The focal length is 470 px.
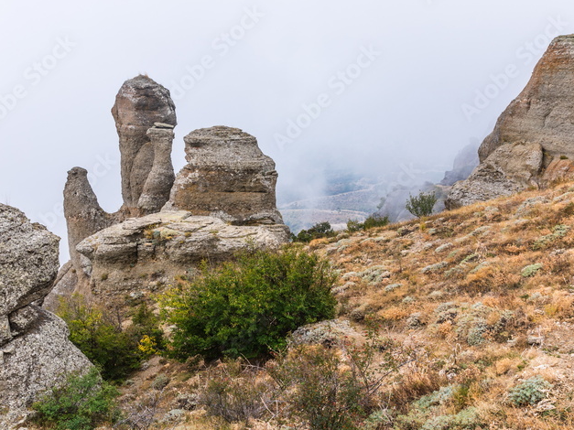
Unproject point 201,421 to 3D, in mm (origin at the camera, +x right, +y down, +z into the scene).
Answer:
(-1480, 3578, 7928)

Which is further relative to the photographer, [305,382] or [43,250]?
[43,250]

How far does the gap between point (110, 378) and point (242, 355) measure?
4.24 meters

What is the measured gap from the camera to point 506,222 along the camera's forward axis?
18172 mm

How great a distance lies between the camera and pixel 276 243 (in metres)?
18.2

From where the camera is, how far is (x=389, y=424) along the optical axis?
7.20 metres

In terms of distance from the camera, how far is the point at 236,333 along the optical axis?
11596 millimetres

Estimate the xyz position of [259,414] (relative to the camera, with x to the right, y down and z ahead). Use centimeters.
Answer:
(-46, 329, 758)

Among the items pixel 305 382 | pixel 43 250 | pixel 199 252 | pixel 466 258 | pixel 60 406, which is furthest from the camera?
pixel 199 252

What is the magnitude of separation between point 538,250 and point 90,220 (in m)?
27.6

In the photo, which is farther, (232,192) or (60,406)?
(232,192)

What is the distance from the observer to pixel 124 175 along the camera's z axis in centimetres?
3582

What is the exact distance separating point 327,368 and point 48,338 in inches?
259

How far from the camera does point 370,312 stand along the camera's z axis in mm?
12961

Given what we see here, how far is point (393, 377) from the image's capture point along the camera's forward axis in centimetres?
855

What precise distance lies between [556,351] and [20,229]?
10967 millimetres

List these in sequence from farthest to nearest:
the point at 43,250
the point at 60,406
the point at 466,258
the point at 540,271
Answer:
the point at 466,258 → the point at 540,271 → the point at 43,250 → the point at 60,406

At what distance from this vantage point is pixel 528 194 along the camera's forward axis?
75.3 ft

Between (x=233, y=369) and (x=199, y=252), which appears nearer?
(x=233, y=369)

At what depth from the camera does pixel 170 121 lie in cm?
3599

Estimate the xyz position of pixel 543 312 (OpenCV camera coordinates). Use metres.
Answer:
(5.29, 2.04, 9.99)

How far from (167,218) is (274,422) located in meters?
15.1

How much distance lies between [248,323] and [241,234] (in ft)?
25.2
